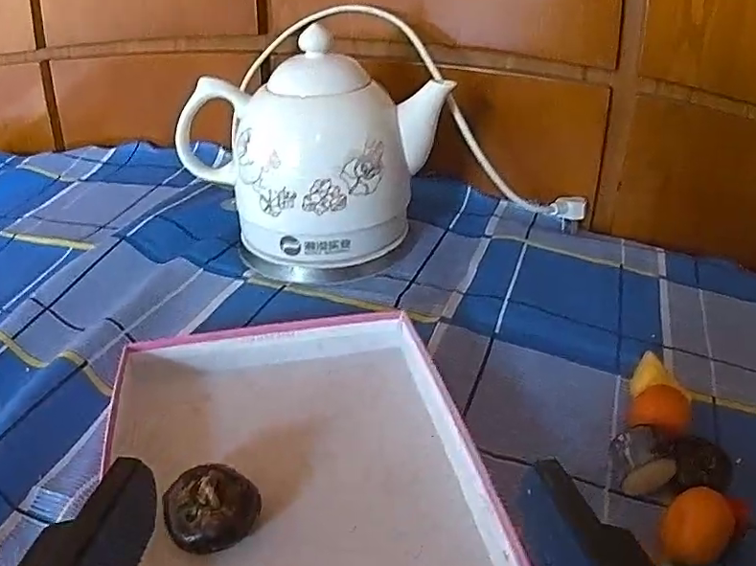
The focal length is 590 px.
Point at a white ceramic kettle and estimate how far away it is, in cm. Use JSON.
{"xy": [326, 155], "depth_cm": 42.8}
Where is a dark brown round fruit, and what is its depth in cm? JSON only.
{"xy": [208, 506], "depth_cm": 26.5}
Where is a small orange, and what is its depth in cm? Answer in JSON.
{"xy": [698, 527], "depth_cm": 23.7}
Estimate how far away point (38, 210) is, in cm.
63.9
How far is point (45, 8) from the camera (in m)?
0.69
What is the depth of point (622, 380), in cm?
37.2
